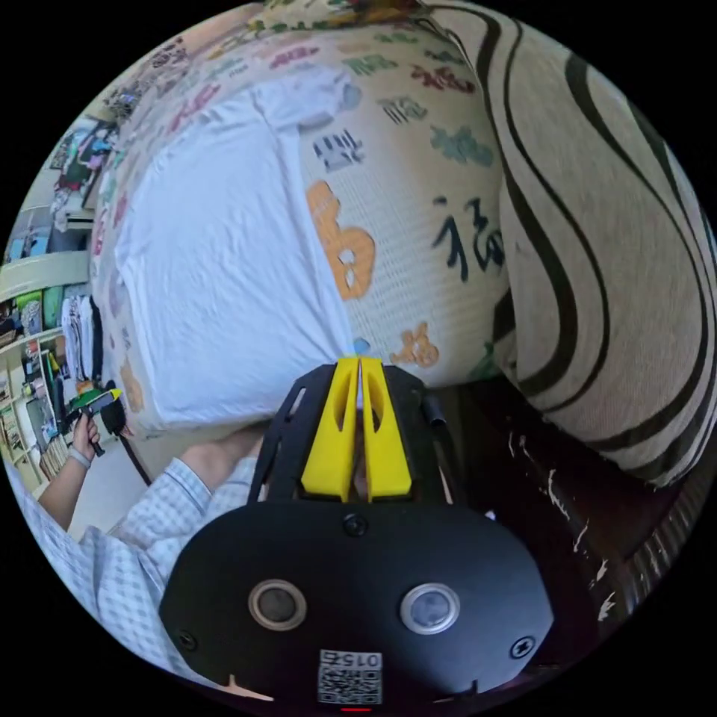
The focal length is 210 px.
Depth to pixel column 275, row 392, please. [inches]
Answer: 11.7 in.
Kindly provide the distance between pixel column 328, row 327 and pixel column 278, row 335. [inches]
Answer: 2.8 in.
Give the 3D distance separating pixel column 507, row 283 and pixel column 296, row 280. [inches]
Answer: 10.1 in.
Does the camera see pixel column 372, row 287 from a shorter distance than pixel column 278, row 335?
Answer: Yep.
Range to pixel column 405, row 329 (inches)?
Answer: 9.4 in.
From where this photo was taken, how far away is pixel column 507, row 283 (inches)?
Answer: 8.1 in.
